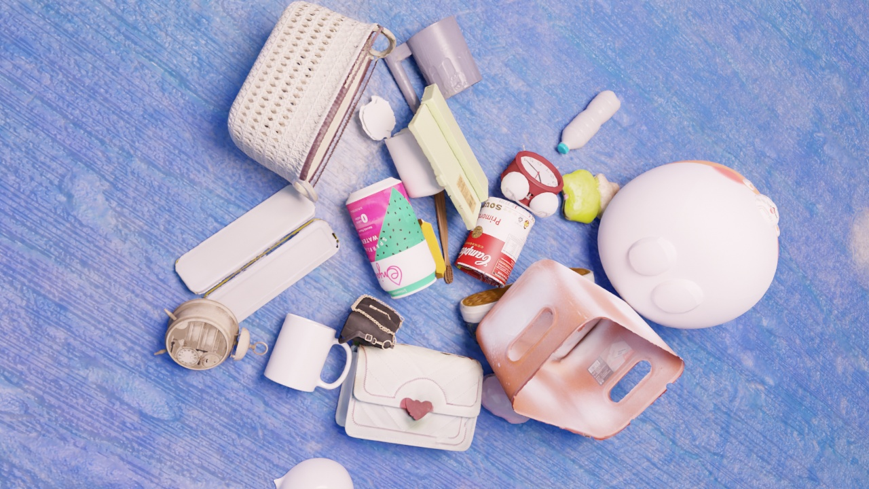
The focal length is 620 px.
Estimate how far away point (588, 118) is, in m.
1.032
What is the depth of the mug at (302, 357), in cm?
88.5
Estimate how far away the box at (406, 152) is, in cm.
92.9
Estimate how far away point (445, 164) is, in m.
0.900
